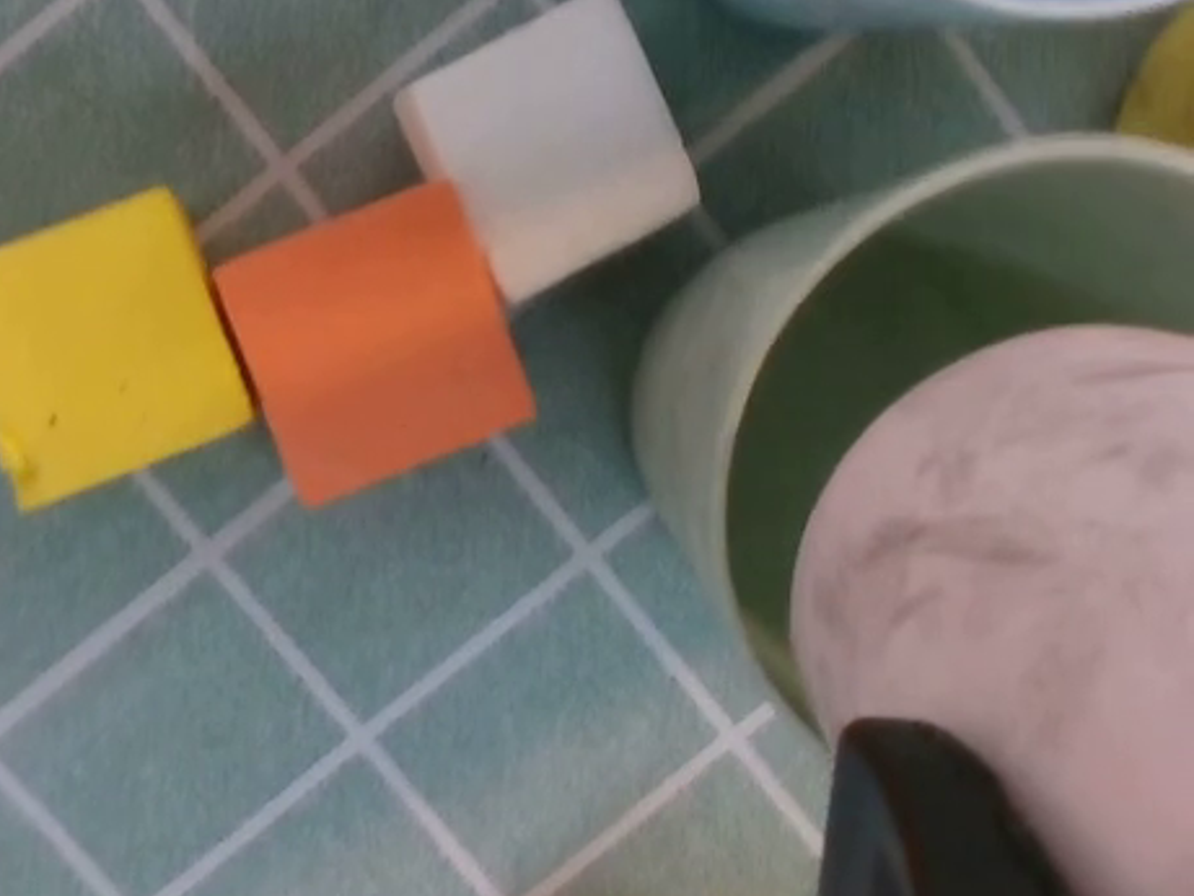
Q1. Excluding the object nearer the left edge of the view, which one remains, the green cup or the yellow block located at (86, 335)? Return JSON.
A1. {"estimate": "the green cup"}

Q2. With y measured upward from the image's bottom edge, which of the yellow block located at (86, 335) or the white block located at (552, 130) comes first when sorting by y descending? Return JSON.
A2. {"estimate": "the white block"}

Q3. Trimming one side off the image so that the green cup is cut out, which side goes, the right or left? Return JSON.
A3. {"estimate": "right"}

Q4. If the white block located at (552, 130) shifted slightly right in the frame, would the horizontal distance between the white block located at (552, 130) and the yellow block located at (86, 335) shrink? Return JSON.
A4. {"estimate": "no"}

